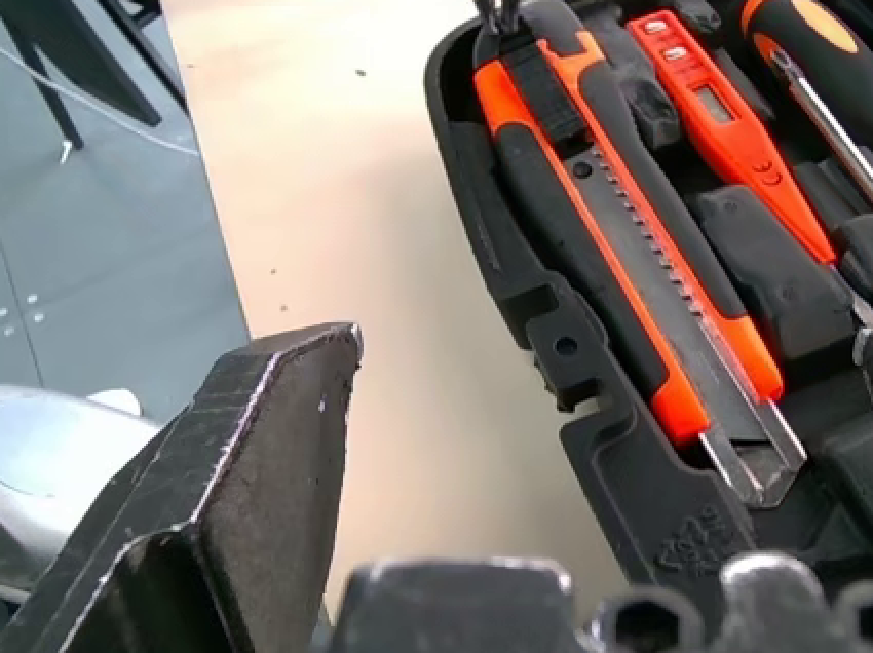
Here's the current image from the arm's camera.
Q: What's the grasp width for the orange-and-black screwdriver near (x=588, y=185) (inches)? Tell me briefly.
A: 1.3 inches or so.
Q: Tell me how far into the scene the orange-and-black screwdriver near (x=588, y=185) sits, measured from the camera. Use inches. Tell me briefly.
A: The depth is 8.0 inches.
